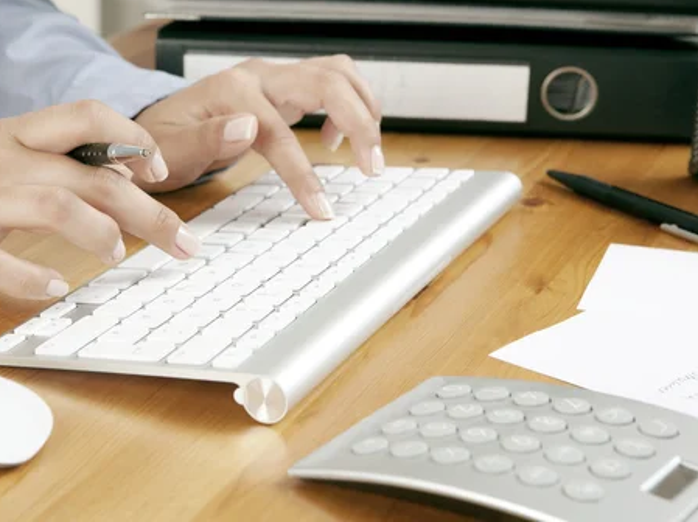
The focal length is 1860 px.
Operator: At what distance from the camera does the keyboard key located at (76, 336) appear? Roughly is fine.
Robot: Approximately 80 cm
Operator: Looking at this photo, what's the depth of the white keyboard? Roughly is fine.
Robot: Approximately 86 cm
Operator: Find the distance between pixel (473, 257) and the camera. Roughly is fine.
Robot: Approximately 96 cm
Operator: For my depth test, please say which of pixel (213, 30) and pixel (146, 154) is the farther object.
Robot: Pixel (213, 30)
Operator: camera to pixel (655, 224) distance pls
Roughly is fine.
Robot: Approximately 102 cm
